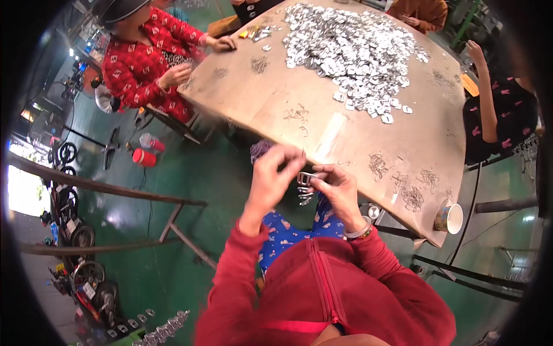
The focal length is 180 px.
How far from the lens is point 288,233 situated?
592 millimetres

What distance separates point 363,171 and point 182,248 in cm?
139.2

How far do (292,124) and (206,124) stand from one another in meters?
1.191

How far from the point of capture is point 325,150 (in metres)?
0.489

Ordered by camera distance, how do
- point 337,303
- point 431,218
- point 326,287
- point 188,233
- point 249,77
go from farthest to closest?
point 188,233 → point 249,77 → point 431,218 → point 326,287 → point 337,303

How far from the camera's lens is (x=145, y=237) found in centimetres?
129.6

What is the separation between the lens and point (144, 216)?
4.346 ft

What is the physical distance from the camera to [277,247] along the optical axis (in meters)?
0.526

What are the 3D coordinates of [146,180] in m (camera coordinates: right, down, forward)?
(-1.347, 0.038, 1.399)

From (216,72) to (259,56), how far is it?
0.607ft

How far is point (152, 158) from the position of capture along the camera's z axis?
4.543ft

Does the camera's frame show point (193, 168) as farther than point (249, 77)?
Yes

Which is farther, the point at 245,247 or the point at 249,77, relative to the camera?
the point at 249,77

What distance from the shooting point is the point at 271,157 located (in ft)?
0.914

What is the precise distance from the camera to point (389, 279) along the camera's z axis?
0.257 metres

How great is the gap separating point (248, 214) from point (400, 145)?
0.498 m

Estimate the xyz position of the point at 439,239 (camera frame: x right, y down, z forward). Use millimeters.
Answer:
(550, 220, 392)

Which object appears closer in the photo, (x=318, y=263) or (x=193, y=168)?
(x=318, y=263)

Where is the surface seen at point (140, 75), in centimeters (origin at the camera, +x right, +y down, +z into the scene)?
(-59.2, -42.8, 47.5)

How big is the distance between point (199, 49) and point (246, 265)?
112.3 cm

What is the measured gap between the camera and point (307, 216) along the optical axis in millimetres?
1070

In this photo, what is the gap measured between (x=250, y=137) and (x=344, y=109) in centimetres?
89.0

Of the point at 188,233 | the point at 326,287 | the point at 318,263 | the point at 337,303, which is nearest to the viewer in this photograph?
the point at 337,303
